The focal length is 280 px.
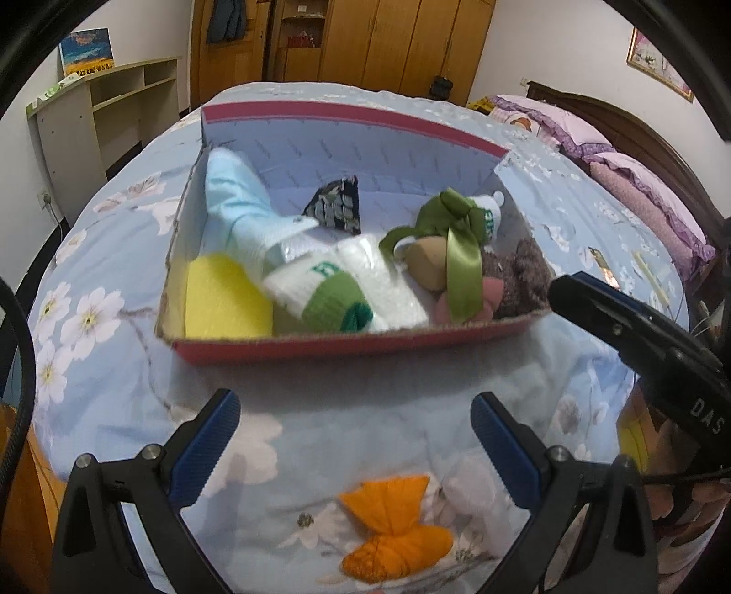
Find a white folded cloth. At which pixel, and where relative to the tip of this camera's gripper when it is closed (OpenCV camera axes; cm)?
(379, 274), offset (1.8, -6.0, 5.9)

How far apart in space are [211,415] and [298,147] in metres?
0.211

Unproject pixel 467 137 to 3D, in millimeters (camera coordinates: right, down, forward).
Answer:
(104, -160, 204)

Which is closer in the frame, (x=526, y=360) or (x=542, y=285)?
(x=542, y=285)

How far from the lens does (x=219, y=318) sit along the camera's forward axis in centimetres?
15.2

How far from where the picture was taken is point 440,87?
207.3 centimetres

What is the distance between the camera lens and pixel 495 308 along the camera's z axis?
17.8 cm

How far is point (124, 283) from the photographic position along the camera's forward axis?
16.2cm

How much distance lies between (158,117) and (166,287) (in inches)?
88.17

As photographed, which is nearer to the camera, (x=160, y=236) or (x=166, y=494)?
(x=166, y=494)

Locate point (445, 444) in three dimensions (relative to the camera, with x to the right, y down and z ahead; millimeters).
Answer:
(60, 86, 161)

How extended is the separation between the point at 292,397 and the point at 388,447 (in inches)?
2.57

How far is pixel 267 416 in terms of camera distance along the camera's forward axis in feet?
0.489

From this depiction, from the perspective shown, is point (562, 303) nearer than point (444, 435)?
Yes

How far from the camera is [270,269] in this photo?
140mm

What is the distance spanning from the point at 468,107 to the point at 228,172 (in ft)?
8.359

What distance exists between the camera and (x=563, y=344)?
8.29 inches

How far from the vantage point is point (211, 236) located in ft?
0.655
